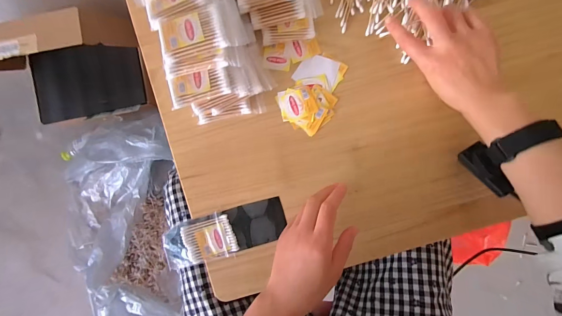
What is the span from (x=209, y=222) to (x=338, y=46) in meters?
0.306

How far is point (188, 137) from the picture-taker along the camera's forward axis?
395 mm

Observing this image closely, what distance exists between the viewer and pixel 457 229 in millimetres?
382

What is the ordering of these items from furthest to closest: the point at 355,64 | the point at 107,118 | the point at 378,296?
1. the point at 107,118
2. the point at 378,296
3. the point at 355,64

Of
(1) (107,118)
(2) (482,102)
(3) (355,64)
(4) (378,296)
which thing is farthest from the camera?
(1) (107,118)

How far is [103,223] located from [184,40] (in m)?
0.756

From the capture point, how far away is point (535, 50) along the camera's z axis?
0.386 m

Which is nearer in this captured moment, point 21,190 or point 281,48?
point 281,48

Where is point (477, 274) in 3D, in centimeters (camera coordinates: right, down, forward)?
(63.0, 37.4, 87.9)

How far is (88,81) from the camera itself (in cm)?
79.3

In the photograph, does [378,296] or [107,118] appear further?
[107,118]

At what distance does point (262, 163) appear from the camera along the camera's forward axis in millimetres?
387

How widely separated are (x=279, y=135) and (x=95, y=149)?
614 millimetres

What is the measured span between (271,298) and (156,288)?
2.239ft

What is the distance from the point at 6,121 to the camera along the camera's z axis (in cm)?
84.5

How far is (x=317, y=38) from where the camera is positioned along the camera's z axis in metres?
0.382

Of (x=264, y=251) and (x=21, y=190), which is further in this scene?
(x=21, y=190)

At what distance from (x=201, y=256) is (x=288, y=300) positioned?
15.8 centimetres

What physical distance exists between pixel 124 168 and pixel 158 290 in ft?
1.231

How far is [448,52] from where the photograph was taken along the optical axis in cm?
31.0

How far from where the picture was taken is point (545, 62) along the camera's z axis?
38.3cm

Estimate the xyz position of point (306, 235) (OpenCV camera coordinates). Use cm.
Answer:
(2.8, 8.5, 30.3)

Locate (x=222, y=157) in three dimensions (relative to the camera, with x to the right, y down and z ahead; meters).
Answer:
(-0.084, -0.001, 0.397)
